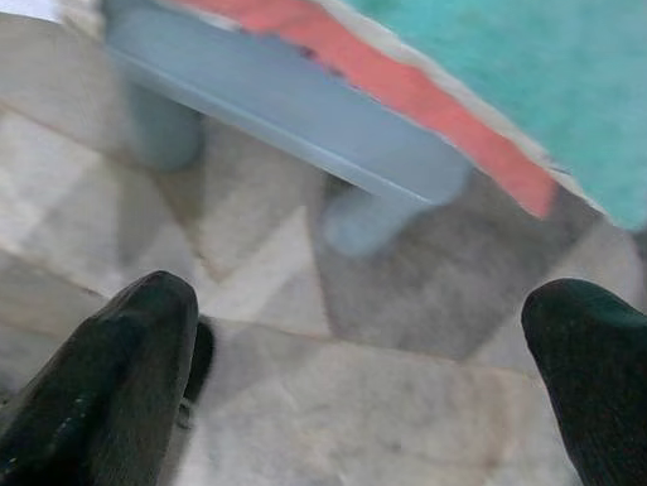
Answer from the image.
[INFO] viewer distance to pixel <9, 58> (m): 0.63
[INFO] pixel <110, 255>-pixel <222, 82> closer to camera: pixel <222, 82>
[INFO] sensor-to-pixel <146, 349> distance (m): 0.07
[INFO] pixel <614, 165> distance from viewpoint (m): 0.28
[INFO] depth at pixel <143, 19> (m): 0.36
